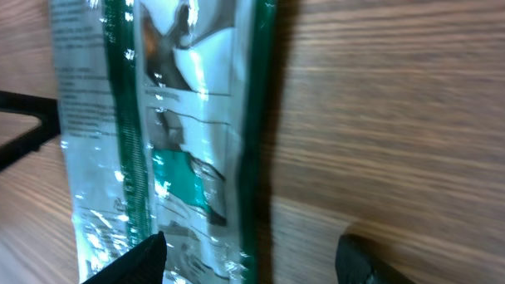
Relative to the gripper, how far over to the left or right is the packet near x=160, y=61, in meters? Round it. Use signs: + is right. -0.03
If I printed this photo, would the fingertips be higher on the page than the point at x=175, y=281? yes
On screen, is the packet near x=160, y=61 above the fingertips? yes
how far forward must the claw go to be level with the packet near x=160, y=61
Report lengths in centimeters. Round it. 4
